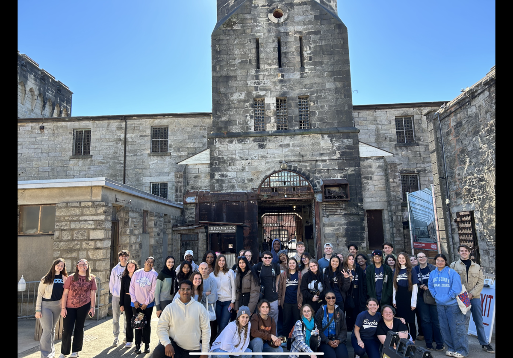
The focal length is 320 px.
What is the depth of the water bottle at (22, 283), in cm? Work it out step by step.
Opposite edges: (22, 275), (22, 291)
Physical size ≈ 39.4 cm
Size in pixels = 291 - 275 = 16 px
Depth = focal length * physical size / size in pixels = 320 * 39.4 / 16 = 788.0 cm
